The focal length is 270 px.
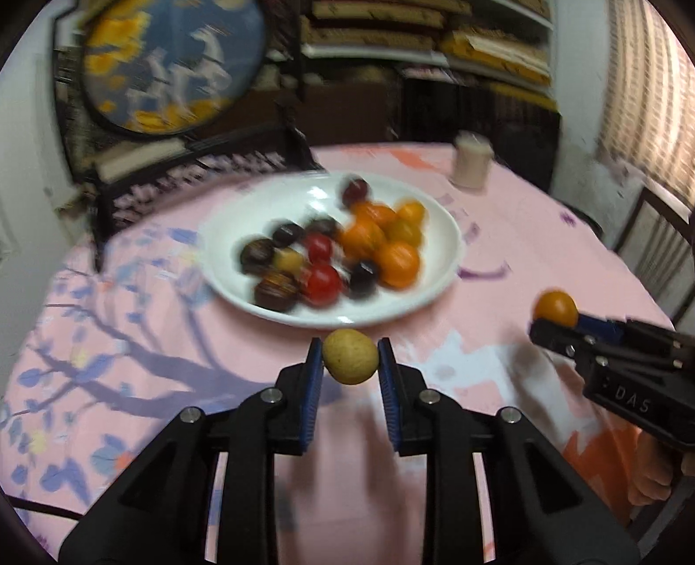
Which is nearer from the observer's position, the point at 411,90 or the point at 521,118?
the point at 411,90

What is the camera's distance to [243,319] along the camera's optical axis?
0.677 feet

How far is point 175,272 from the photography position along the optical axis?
9.80 inches

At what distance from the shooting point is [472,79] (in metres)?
0.971

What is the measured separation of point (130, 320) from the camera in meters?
0.201

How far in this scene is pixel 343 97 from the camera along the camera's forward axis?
915 mm

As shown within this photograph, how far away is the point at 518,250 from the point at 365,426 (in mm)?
266

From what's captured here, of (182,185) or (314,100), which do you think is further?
(314,100)

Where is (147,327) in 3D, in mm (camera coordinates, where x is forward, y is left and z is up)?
(196, 184, -42)

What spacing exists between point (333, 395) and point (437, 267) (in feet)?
0.472

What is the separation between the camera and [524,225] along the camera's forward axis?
323mm

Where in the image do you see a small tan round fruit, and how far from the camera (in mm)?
[350,356], 109 mm

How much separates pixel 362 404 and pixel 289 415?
94 mm

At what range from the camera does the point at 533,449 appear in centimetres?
5.0

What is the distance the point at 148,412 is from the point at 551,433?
0.286 m

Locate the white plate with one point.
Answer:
[442, 269]

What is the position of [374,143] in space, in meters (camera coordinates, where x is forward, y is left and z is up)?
(1.054, -0.115, 0.598)

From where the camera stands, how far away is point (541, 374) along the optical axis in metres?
0.163

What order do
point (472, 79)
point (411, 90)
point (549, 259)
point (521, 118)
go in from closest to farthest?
point (549, 259) → point (411, 90) → point (472, 79) → point (521, 118)
